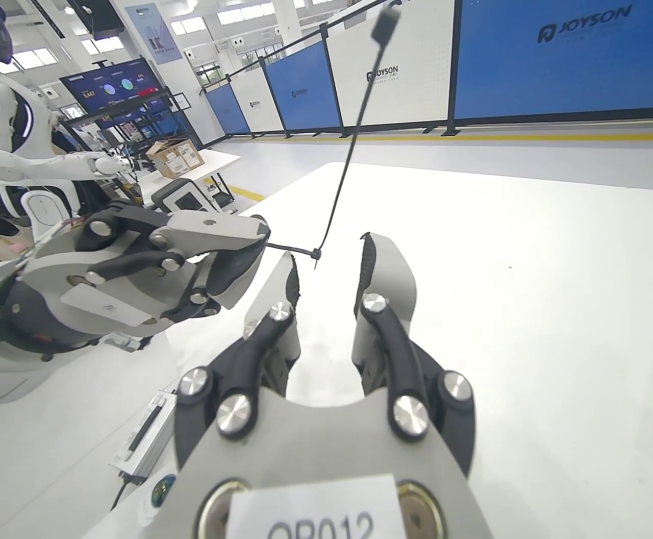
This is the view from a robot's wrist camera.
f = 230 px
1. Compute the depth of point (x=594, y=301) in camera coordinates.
227 millimetres
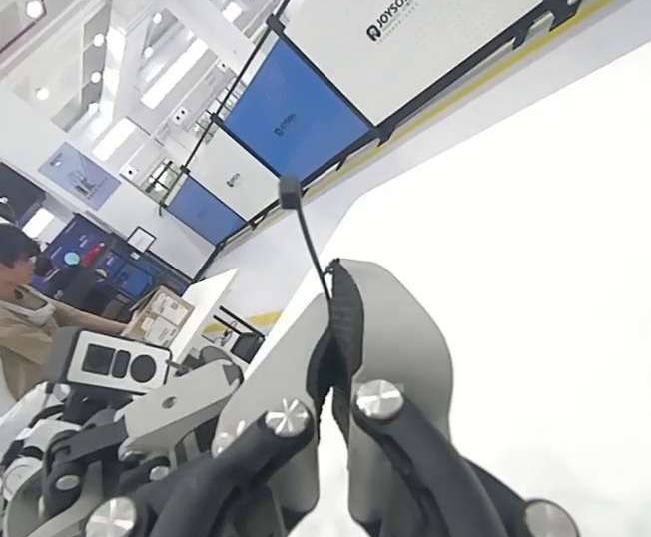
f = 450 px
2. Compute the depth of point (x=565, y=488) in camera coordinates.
205 millimetres
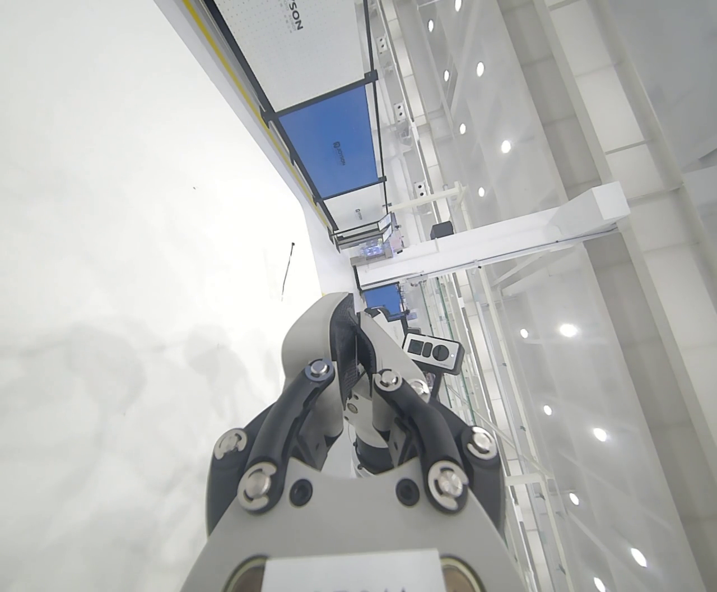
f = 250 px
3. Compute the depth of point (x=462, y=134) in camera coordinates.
4114 millimetres
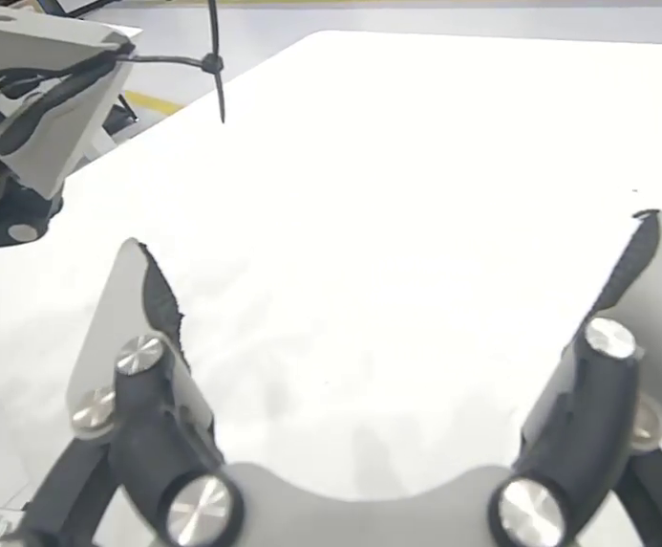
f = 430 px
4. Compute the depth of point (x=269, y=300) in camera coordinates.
324 millimetres
